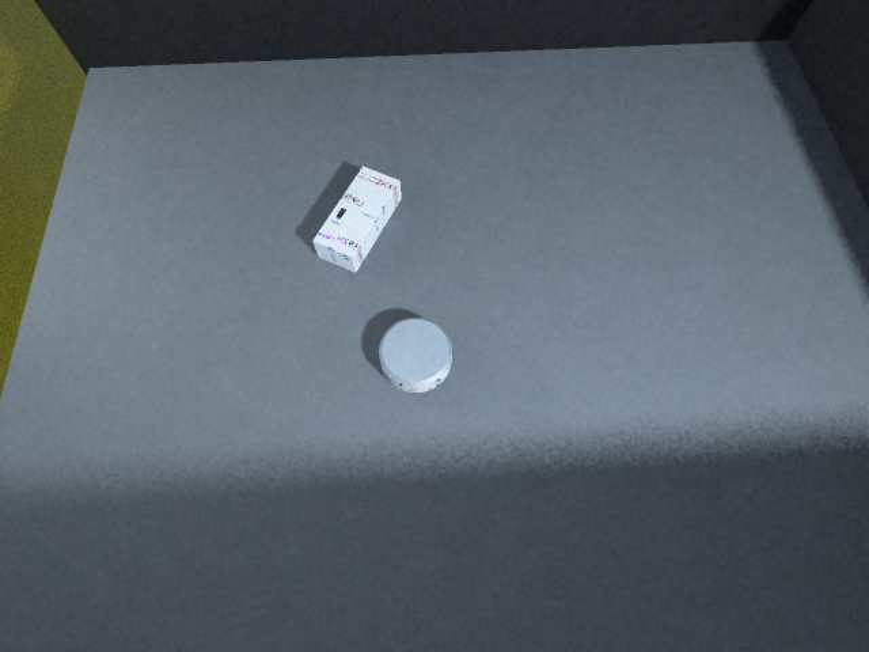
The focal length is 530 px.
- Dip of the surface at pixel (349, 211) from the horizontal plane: 0°
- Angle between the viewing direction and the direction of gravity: 24°
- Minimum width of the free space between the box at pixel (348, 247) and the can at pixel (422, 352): 0.102 m
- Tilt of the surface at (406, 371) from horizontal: 1°
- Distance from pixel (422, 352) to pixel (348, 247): 0.166 m
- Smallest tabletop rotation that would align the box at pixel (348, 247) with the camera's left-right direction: 65°
